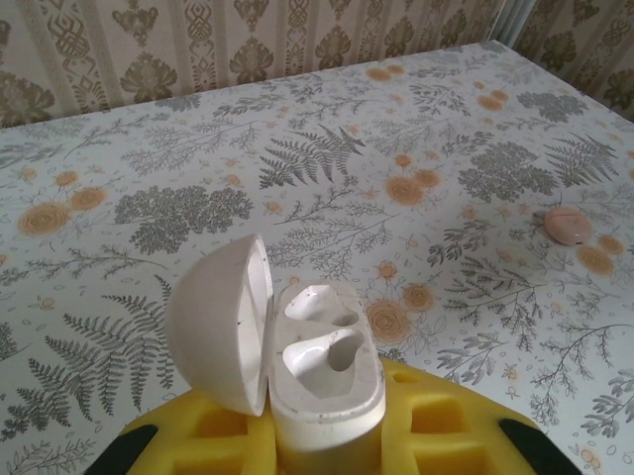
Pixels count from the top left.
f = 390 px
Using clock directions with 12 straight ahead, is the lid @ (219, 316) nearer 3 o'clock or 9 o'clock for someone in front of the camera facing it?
3 o'clock
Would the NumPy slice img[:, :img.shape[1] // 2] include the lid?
Yes
